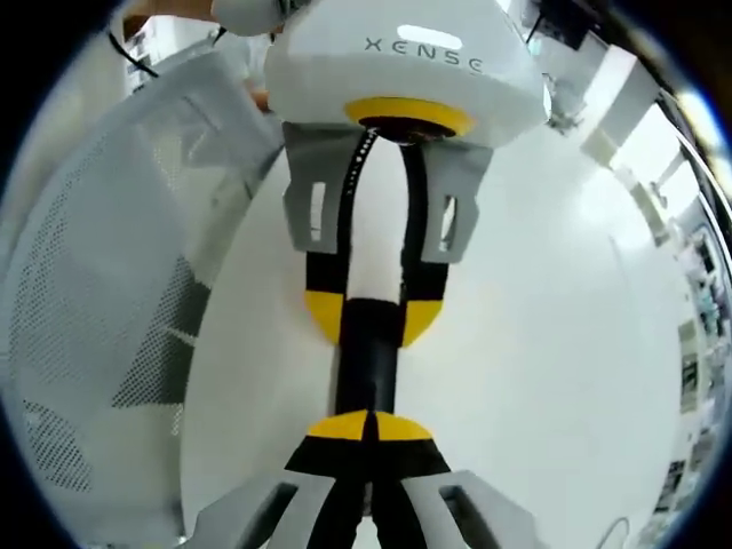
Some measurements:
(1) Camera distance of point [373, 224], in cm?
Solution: 20.4
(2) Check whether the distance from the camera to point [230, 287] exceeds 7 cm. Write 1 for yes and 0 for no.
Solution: 1
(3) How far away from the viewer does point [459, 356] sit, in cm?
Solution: 17.0
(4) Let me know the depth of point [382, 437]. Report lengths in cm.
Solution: 8.1
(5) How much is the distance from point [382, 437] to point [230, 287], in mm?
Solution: 154
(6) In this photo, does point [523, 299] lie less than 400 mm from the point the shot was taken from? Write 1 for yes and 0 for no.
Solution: 1
